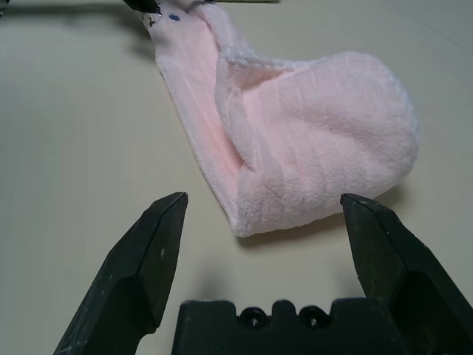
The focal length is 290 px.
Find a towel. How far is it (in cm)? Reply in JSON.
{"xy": [288, 134], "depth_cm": 17.9}
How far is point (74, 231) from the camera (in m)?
0.163
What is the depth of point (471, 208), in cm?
20.3
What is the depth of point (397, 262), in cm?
7.9
